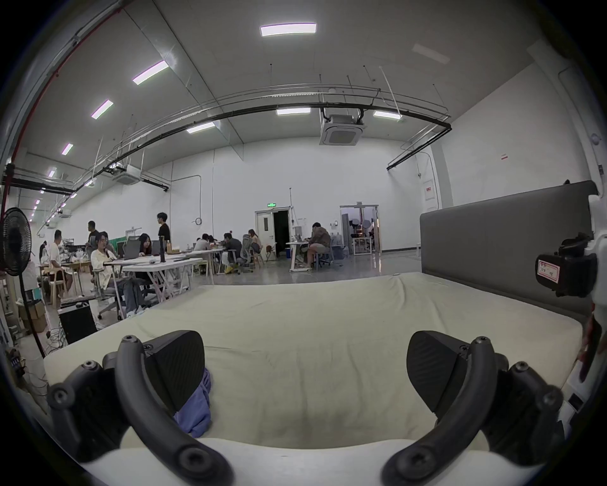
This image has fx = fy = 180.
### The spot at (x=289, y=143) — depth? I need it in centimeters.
about 712.4 cm

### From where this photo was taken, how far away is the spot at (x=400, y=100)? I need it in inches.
about 160.7 in

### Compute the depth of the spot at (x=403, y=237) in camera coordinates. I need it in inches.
about 288.5 in

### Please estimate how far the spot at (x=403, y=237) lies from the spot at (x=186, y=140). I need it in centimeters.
about 1040.1 cm

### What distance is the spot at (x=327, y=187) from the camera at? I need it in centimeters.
about 721.3 cm

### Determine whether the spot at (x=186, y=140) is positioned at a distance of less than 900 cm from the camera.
yes

